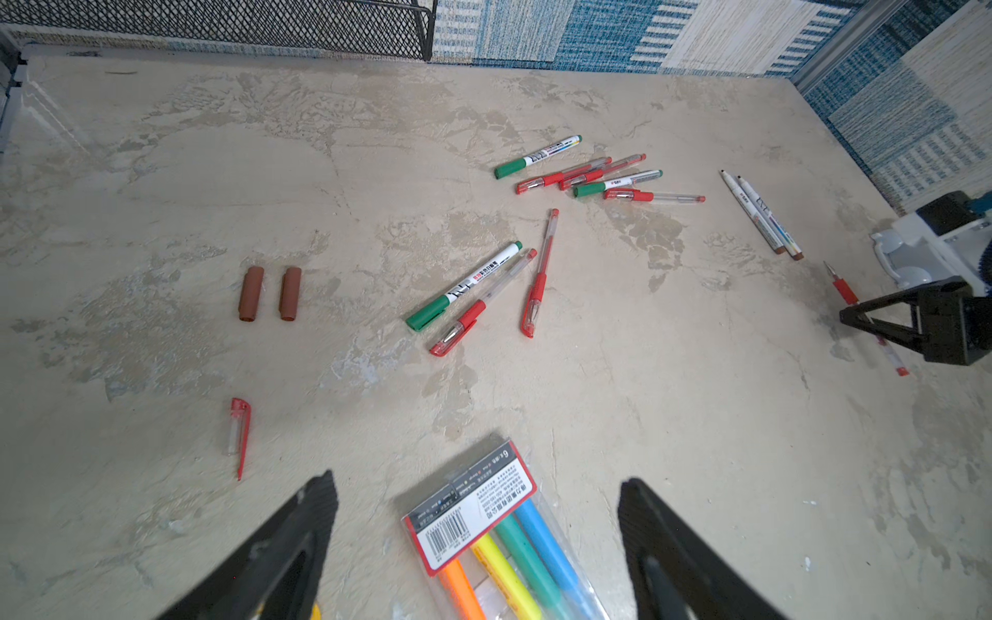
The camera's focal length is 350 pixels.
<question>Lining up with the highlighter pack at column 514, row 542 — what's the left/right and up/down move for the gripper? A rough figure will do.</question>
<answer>Correction is 3 centimeters to the right and 17 centimeters down.</answer>
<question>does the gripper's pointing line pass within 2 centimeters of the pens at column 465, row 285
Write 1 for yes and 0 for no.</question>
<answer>0</answer>
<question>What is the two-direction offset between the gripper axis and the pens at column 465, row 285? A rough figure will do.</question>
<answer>The sideways and vertical offset from the gripper's axis to the pens at column 465, row 285 is 1 centimeter to the left and 5 centimeters down.</answer>
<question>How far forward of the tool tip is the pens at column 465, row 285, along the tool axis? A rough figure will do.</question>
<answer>I'd say 23 centimeters.</answer>
